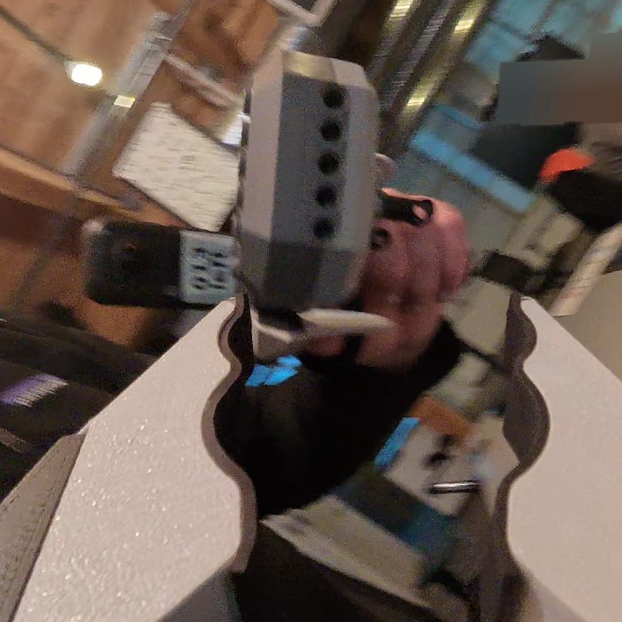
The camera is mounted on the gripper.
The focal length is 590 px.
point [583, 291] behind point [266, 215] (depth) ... 1366 millimeters
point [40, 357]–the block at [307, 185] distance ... 321 millimeters
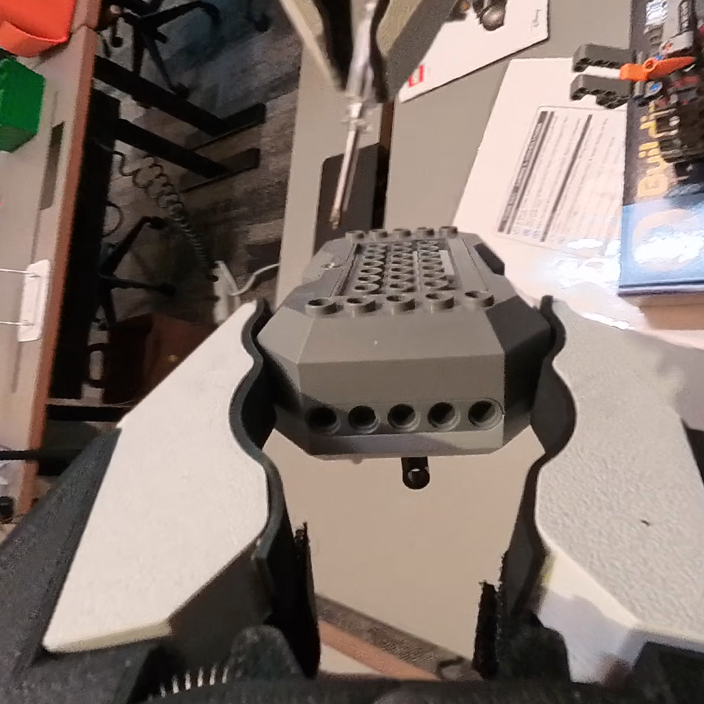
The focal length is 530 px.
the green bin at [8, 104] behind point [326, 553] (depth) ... 1131 millimeters
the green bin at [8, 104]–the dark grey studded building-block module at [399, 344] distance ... 2061 millimeters
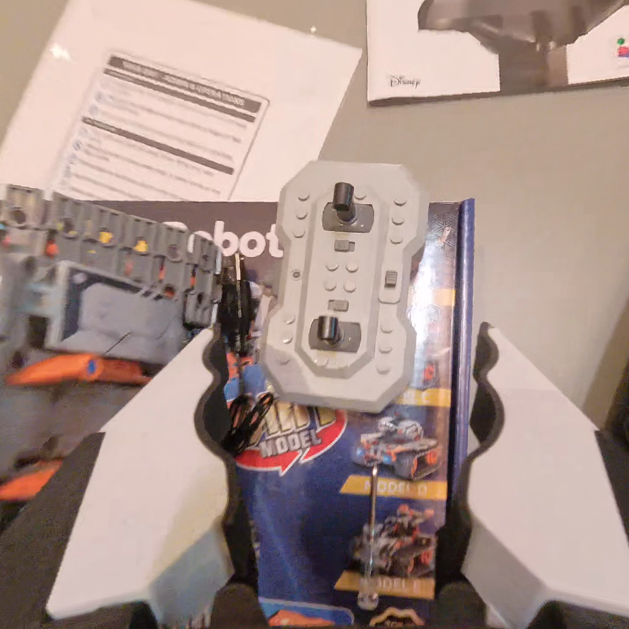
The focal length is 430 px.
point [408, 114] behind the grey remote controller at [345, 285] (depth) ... 114 millimeters
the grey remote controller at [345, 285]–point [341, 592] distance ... 136 millimeters
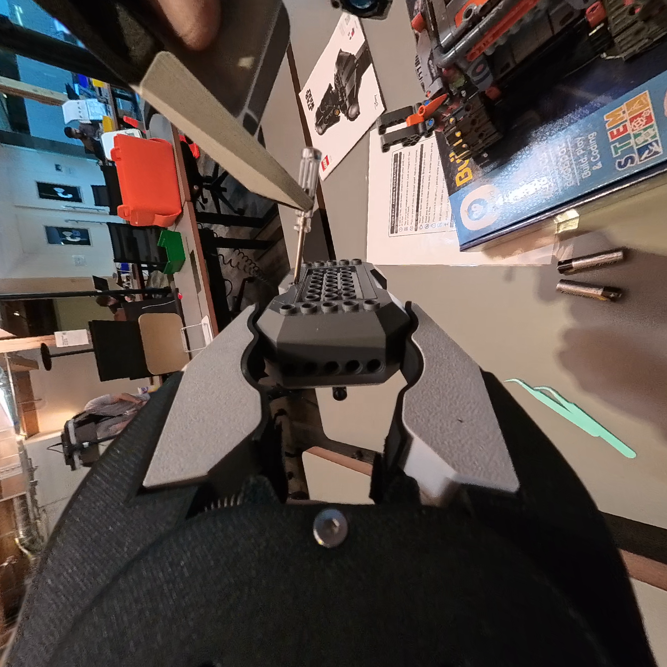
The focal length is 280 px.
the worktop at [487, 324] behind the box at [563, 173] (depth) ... 123 millimeters
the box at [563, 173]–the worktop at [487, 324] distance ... 179 millimeters
